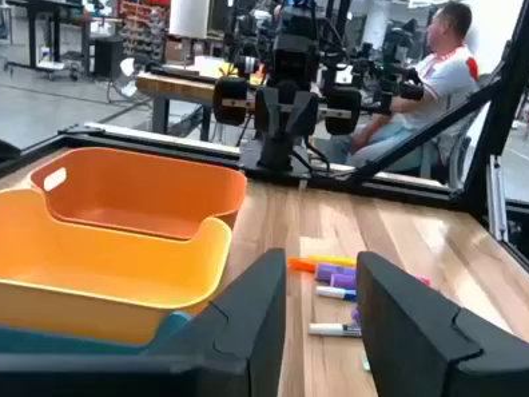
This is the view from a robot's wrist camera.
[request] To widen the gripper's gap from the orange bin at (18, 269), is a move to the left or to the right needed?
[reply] right
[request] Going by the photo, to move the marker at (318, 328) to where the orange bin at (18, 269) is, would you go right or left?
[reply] left
